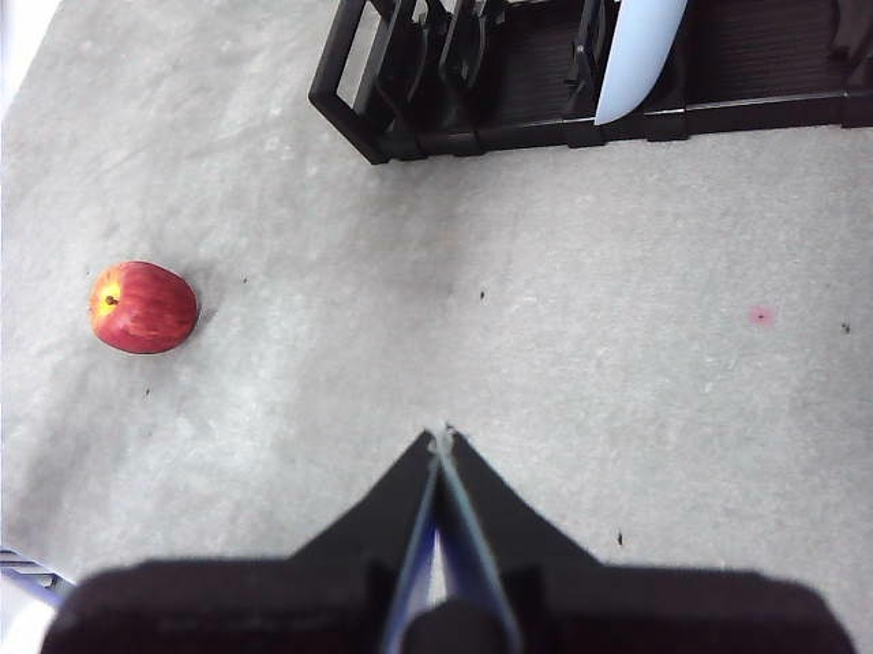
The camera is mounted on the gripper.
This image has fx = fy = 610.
**Question:** Pushing the apple from its right side in the image, would it travel toward the edge or the middle of the photo?
**Answer:** the edge

**Question:** In an image editor, if I drag the apple horizontally until it overlaps the gripper, which direction, left or right, do I drag?
**Answer:** right

**Question:** Starting from the middle of the photo, should the arm slide right or left to avoid the blue plate at column 640, row 56?
**Answer:** left

